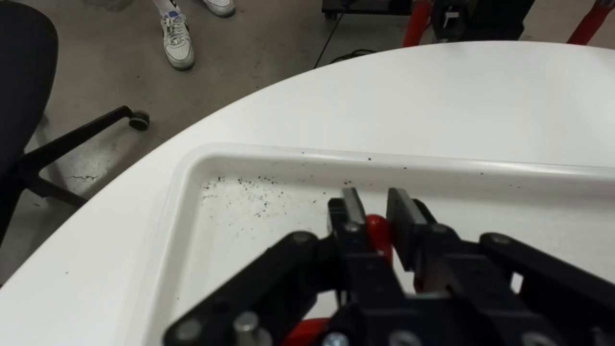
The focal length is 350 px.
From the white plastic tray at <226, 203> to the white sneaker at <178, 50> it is 118.1cm.
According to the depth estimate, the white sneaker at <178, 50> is 128.2cm from the camera.
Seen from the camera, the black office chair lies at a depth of 69.5cm.
